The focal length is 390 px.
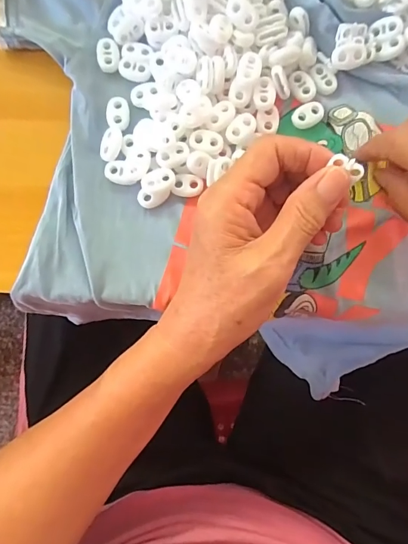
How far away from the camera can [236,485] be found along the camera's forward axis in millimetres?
366

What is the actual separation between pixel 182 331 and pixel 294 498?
0.808 ft

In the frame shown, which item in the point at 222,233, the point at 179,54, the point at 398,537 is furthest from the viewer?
the point at 398,537

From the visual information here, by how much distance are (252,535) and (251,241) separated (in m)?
0.235

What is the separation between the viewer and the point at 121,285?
0.864 ft

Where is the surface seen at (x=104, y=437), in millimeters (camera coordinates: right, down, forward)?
(-57, 96, 228)

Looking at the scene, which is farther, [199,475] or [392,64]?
[199,475]

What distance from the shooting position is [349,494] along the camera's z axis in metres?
0.350

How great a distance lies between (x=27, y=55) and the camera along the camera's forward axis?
28.5 cm

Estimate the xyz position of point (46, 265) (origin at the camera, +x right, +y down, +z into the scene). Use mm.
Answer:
(-104, -5, 260)

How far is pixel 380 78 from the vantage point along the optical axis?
10.64 inches

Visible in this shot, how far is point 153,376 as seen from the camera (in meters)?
0.220

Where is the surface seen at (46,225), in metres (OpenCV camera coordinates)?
(-0.104, -0.031, 0.261)

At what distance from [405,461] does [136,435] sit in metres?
0.252

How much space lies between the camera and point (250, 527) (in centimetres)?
30.8

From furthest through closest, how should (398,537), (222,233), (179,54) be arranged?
(398,537)
(179,54)
(222,233)

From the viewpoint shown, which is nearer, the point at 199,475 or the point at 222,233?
the point at 222,233

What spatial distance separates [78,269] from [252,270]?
12.8 centimetres

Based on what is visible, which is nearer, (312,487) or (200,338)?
(200,338)

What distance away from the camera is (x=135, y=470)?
1.207 ft

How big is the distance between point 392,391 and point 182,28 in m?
0.343

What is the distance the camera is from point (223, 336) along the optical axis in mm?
208

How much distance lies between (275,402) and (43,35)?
0.373m
